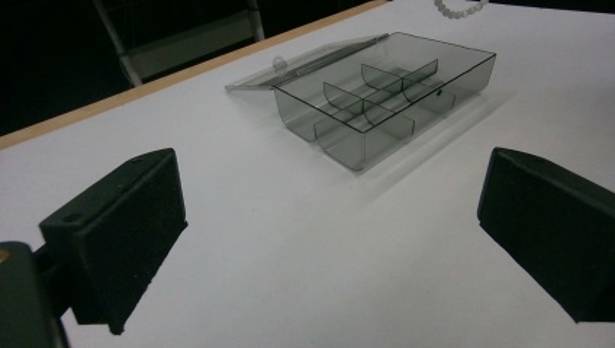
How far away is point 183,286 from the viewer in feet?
0.673

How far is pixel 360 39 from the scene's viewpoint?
0.505 meters

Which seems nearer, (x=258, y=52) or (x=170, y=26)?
(x=258, y=52)

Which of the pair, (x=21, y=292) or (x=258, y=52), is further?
(x=258, y=52)

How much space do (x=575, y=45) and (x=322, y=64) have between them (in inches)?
13.15

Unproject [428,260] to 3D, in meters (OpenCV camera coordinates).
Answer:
(0.076, 0.054, 0.198)

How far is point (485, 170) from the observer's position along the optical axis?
0.822 ft

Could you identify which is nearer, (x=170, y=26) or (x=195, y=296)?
(x=195, y=296)

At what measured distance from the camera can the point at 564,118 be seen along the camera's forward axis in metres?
0.289

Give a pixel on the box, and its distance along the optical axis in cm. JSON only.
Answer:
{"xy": [385, 93], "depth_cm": 33.7}

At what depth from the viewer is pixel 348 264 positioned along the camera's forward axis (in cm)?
20.3

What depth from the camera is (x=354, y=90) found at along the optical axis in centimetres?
36.8

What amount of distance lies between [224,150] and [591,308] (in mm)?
296

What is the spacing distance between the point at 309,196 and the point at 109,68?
1.827m

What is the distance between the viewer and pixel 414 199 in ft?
0.780

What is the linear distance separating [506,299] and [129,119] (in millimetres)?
426

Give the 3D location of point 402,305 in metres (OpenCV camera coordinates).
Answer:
(0.054, 0.075, 0.178)

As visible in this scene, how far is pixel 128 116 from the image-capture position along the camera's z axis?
40.3 centimetres
